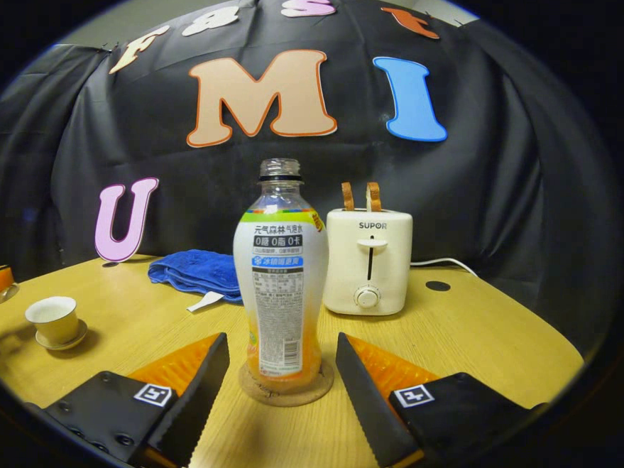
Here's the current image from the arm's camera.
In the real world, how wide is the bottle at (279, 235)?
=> About 6 cm, judging by the image.
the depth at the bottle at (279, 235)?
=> Around 13 cm.
